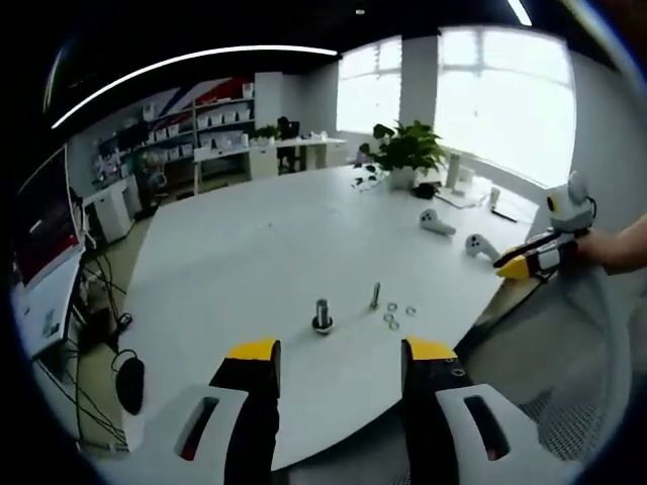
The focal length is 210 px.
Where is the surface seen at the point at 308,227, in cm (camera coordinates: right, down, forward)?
(-9.0, -5.8, 65.3)

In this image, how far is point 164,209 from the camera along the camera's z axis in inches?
31.76

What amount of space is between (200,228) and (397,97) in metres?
3.526

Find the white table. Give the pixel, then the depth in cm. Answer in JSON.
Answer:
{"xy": [253, 253], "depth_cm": 53.4}

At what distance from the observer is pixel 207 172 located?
405.0 centimetres

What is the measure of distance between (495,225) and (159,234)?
1.376 metres

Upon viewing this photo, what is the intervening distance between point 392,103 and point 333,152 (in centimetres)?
134.4

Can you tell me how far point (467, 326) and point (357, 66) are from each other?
15.098ft

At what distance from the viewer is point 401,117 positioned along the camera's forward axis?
259.6cm

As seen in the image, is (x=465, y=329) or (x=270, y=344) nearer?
(x=270, y=344)

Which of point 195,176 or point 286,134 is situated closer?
point 195,176

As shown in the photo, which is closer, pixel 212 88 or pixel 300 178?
pixel 300 178

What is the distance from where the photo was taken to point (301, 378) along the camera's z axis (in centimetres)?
27.3

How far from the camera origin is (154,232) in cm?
61.6

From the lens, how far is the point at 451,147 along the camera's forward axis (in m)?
2.303

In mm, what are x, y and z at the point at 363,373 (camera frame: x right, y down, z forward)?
(38, 191, 283)

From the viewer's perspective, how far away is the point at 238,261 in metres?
0.501

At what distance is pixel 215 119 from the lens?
12.387 feet
